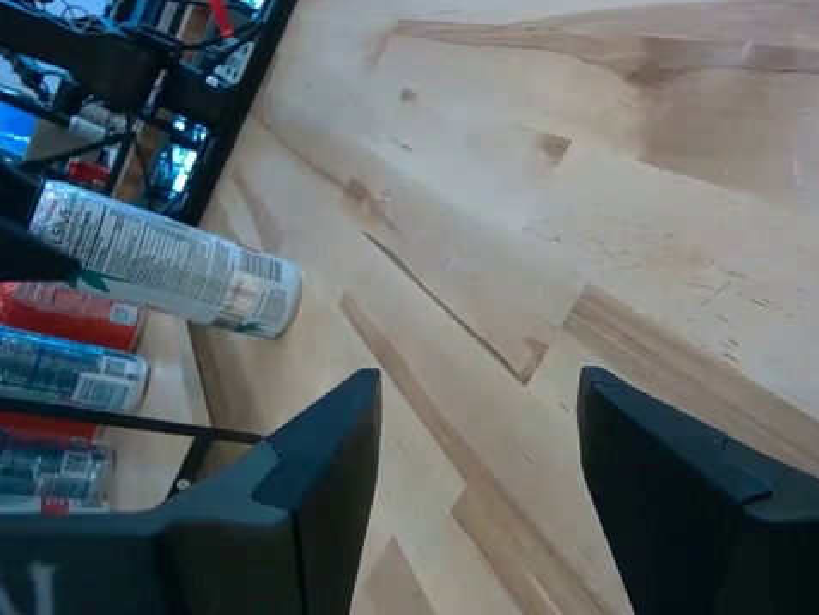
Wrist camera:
To grasp the white can seen at (158, 263), the gripper must open about 52 millimetres.
The photo places the white can seen at (158, 263) at a depth of 321 millimetres.
